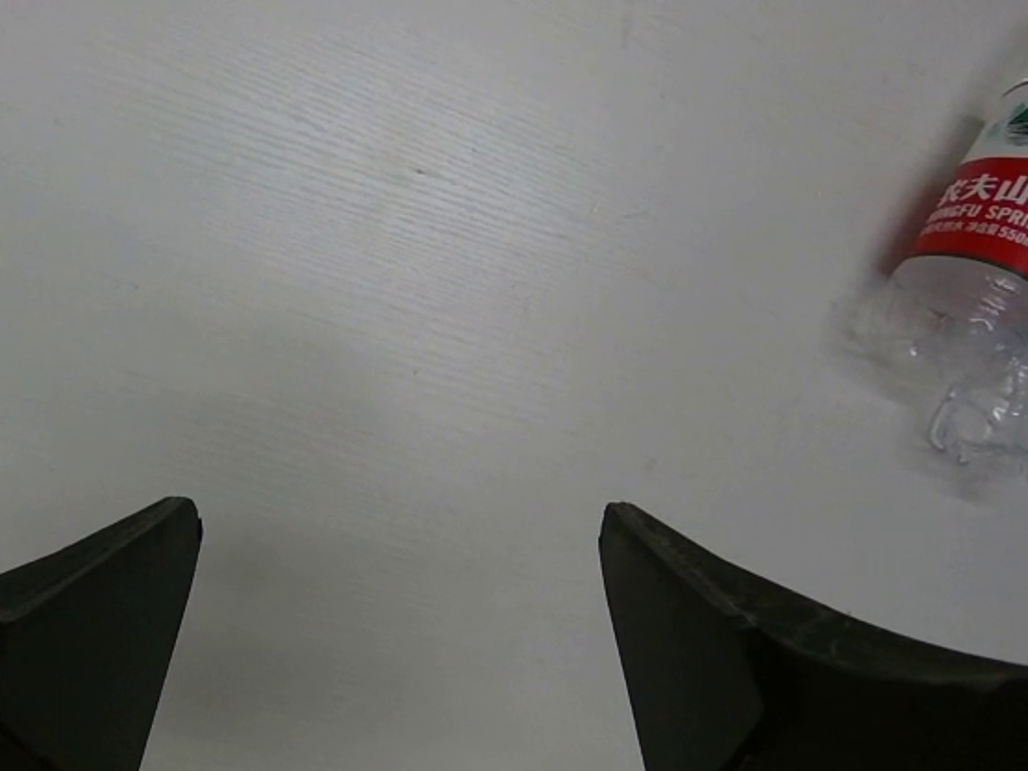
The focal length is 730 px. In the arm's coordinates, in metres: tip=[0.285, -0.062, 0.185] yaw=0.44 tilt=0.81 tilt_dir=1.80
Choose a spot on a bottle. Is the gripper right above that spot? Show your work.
Bottle: pixel (956, 297)
Where the gripper would land: (328, 434)
Offset right in the image ≈ 0.271 m
Offset up in the image ≈ 0.061 m
Image right, in the arm's axes = (cos(yaw), sin(yaw)) = (cos(0.44), sin(0.44)) = (0.905, 0.426)
Image up, in the arm's axes = (-sin(yaw), cos(yaw)) = (-0.426, 0.905)
Move = offset right * image right + offset up * image up = 0.271 * (0.905, 0.426) + 0.061 * (-0.426, 0.905) = (0.219, 0.171) m
Target = tip + move = (0.285, -0.062) + (0.219, 0.171) = (0.504, 0.109) m
Distance to move = sqrt(0.219^2 + 0.171^2) = 0.278 m
Lined up (within 0.02 m)? 0.278 >= 0.02, so no
